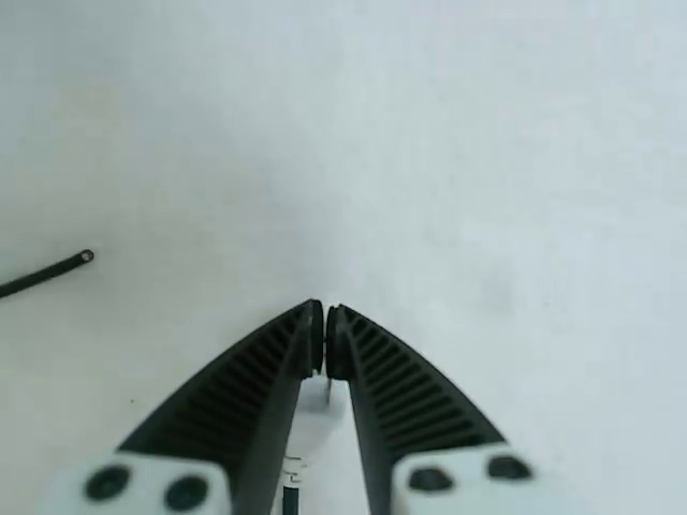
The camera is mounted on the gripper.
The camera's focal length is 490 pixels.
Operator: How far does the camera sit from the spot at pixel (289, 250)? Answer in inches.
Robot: It's about 5.1 in away.
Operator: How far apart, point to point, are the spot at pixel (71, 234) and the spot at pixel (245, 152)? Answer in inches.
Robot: Just about 2.0 in.
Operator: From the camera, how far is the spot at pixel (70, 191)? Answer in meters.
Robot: It's roughly 0.124 m from the lens.
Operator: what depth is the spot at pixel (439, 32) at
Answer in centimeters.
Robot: 11.3 cm or so.
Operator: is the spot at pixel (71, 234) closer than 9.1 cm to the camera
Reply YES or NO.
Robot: NO.
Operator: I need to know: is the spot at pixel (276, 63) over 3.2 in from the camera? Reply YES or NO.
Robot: YES.
